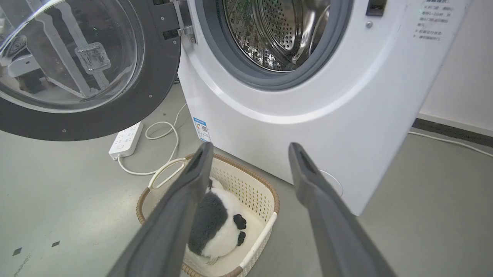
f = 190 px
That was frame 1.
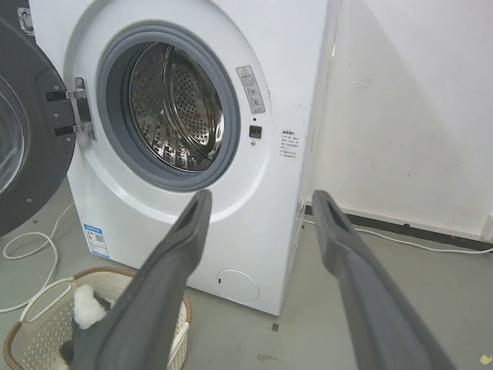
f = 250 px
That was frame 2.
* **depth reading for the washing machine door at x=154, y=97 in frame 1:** 49.6 cm
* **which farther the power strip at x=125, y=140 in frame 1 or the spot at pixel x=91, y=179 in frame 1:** The power strip at x=125, y=140 in frame 1
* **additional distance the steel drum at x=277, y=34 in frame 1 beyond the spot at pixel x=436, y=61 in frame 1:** 48.0 cm
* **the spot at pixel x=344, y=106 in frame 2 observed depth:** 84.4 cm
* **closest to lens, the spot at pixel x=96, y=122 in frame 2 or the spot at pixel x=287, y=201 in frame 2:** The spot at pixel x=287, y=201 in frame 2
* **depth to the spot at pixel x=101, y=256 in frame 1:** 48.3 cm
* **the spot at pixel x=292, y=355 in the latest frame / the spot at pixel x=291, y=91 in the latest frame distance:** 56.1 cm
